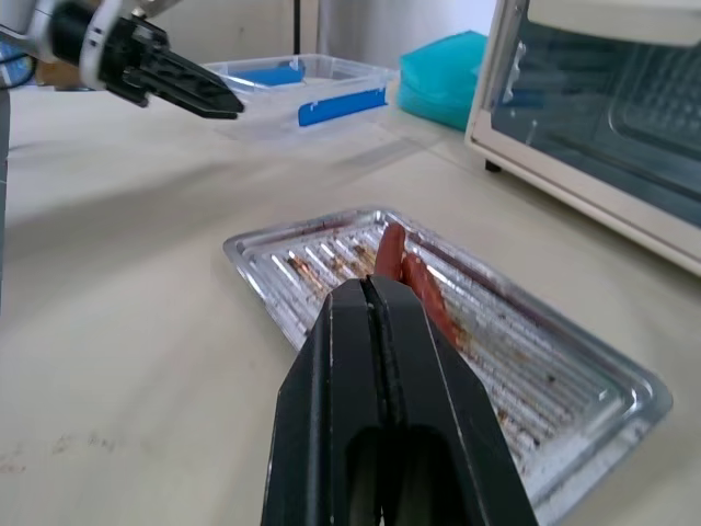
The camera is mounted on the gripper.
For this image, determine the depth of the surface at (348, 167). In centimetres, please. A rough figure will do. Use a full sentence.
Seen from the camera, the surface at (348, 167) lies at a depth of 45 centimetres.
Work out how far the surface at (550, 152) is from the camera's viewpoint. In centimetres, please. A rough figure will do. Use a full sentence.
Relative to the camera, the surface at (550, 152) sits at a depth of 38 centimetres.
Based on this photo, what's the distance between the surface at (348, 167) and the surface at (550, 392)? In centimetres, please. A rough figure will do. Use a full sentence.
The actual distance between the surface at (348, 167) and the surface at (550, 392) is close to 31 centimetres.
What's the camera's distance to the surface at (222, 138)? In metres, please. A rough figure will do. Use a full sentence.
The surface at (222, 138) appears at a camera distance of 0.50 metres.
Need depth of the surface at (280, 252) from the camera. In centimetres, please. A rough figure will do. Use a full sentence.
Seen from the camera, the surface at (280, 252) lies at a depth of 30 centimetres.
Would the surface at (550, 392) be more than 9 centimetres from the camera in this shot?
yes
